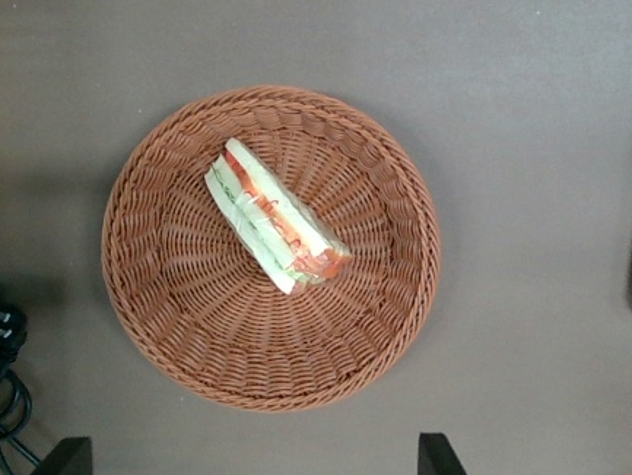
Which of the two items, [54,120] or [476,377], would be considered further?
[476,377]

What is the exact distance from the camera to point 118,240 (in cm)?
49.2

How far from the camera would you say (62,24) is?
0.497m

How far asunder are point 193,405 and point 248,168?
0.882 ft

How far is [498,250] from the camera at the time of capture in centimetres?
54.8

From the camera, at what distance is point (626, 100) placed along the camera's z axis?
51.2cm

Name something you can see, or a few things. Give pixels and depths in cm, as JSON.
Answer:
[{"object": "basket", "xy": [171, 295], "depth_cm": 54.5}, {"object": "sandwich", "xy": [275, 215], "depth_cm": 43.4}]

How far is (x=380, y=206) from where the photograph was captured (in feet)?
1.718

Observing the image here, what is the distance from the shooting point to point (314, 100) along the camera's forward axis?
0.460 m

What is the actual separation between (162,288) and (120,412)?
0.152 meters

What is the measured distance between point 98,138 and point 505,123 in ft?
1.234

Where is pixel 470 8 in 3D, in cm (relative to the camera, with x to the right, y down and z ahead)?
(13.8, -20.5, 49.2)

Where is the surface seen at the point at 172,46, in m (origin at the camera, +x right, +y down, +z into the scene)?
(-0.127, -0.170, 0.501)

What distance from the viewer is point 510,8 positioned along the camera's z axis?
1.614ft

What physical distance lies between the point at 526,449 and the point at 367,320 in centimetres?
23.5

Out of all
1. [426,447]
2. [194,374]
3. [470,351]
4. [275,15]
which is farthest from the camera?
[470,351]

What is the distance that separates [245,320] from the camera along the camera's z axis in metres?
0.551

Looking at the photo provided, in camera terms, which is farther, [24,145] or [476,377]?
[476,377]
